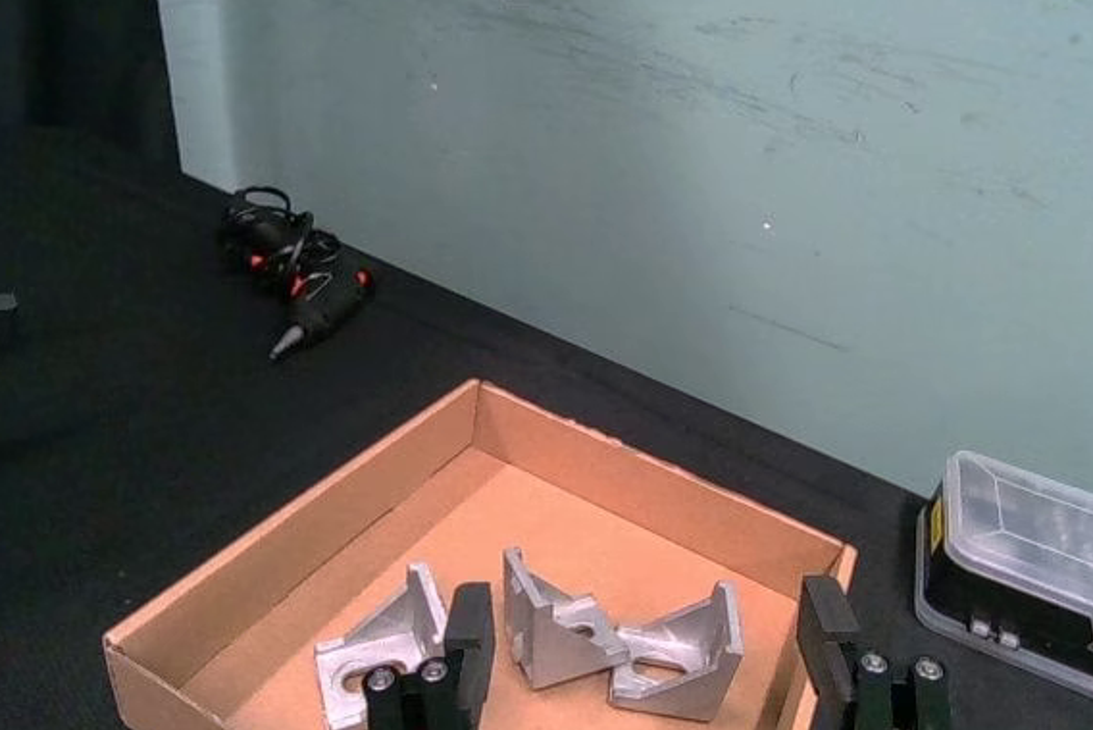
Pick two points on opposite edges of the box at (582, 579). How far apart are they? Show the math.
Real span ≈ 27.4 cm
Edges: (123, 621), (853, 555)
Apparent span = √((853 − 123)² + (621 − 555)²) = 733 px
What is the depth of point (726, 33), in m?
0.66
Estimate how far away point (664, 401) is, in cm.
47.9
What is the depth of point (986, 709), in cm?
31.8
